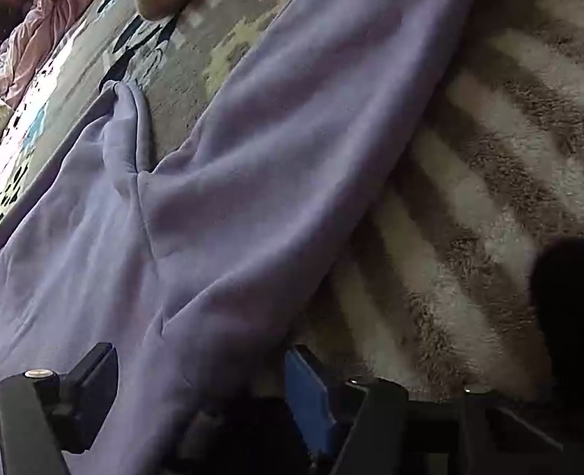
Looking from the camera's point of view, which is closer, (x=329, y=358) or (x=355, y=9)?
(x=329, y=358)

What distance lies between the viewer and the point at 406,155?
6.54 inches

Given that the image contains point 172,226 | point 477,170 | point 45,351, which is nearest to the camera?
point 477,170

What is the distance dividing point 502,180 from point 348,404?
80mm

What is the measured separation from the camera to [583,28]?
0.437ft

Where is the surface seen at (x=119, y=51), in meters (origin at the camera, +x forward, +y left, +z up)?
(0.566, 0.200, 0.223)

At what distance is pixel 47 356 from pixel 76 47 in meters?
0.866

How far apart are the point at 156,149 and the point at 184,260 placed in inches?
5.44

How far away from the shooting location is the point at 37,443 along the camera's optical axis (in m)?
0.067

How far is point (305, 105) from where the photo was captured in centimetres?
20.0

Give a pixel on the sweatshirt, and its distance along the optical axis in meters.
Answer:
(277, 96), 0.211 meters

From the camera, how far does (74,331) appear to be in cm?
26.1

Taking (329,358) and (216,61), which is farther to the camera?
(216,61)

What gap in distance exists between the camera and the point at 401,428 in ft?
0.265

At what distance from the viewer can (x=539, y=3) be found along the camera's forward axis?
0.149 m

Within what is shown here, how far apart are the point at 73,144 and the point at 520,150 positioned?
42.0cm

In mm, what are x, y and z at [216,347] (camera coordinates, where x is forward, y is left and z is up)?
(160, 23, -35)

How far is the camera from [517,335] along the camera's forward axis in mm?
118
